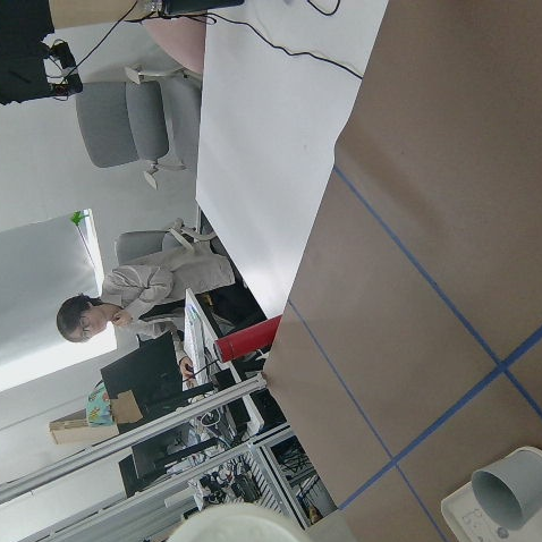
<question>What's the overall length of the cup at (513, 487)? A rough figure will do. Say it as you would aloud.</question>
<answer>ninety-eight millimetres</answer>
